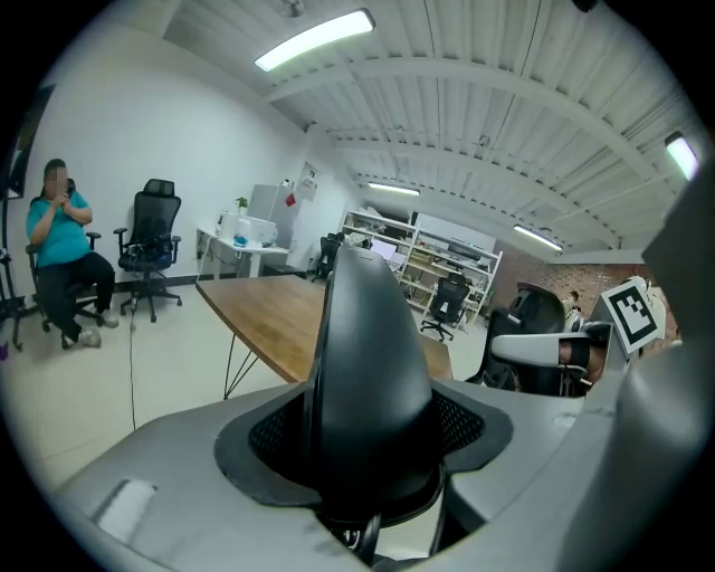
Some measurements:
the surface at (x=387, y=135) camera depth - 2.01 m
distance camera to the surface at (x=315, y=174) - 2.54 m
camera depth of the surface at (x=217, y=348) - 1.00 m
